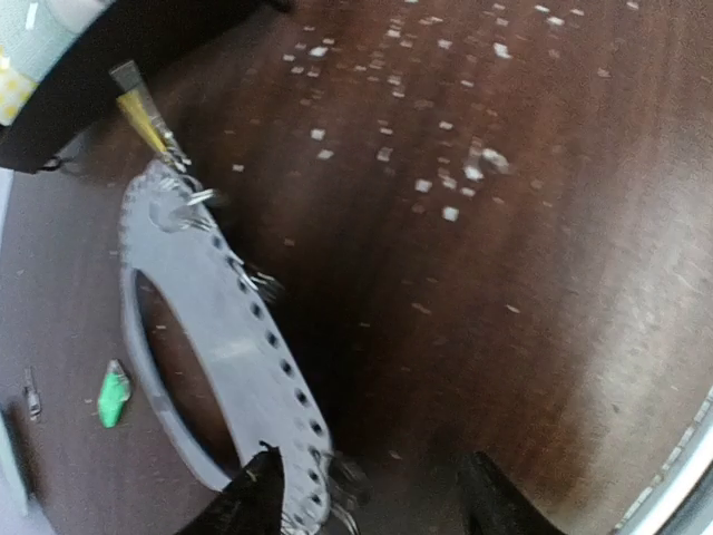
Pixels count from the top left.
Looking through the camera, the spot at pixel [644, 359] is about 3.5 in away.
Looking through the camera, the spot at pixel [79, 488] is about 9.7 in away.
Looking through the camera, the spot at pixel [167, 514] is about 7.1 in away.
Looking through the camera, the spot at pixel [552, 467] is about 3.9 in away.
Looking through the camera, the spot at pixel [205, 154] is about 6.4 in away.
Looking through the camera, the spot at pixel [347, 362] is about 5.1 in away.
